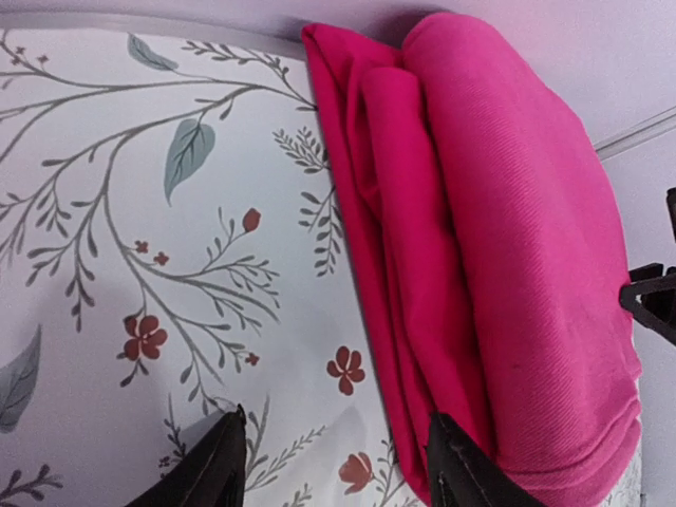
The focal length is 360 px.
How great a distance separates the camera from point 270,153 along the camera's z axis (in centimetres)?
13.2

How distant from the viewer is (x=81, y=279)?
3.26 inches

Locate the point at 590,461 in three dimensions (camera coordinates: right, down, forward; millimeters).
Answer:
(82, 68, 81)

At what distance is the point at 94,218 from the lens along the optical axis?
0.292 feet

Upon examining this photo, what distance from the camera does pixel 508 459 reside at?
0.323 feet

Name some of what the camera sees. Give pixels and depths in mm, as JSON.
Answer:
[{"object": "garment", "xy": [496, 232], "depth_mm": 119}]

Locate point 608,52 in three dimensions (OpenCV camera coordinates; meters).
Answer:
(0.251, -0.180, 0.229)

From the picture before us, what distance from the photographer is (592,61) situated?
0.245m

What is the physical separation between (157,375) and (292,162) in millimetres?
90

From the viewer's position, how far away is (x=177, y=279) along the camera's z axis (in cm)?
10.0

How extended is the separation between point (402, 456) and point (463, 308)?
2.46 inches

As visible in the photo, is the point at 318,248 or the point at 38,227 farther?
the point at 318,248

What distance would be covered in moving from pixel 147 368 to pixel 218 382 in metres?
0.022

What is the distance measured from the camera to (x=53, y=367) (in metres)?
0.072

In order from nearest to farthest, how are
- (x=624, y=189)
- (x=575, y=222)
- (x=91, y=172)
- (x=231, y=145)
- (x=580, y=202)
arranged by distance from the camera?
1. (x=91, y=172)
2. (x=231, y=145)
3. (x=575, y=222)
4. (x=580, y=202)
5. (x=624, y=189)

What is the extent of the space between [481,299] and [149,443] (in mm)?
116

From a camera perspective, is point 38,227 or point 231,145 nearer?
point 38,227

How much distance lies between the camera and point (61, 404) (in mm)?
70
